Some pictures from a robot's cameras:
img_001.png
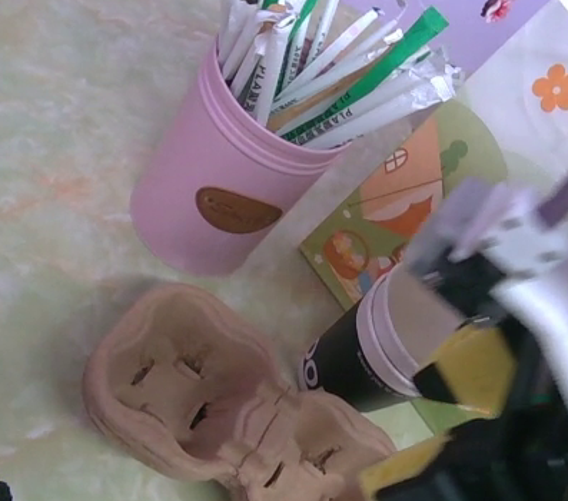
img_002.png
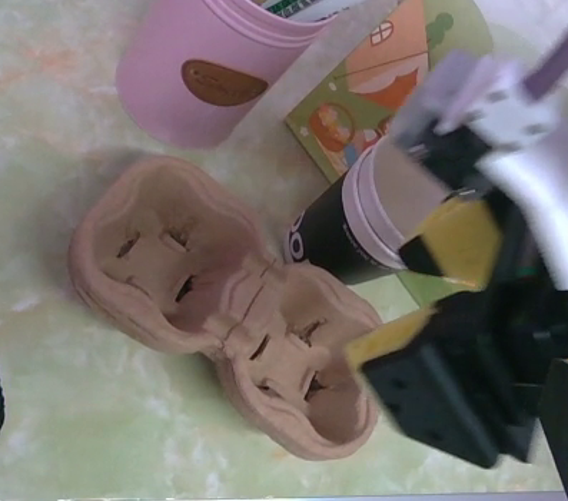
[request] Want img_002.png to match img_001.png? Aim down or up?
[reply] up
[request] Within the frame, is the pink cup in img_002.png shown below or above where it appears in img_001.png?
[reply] above
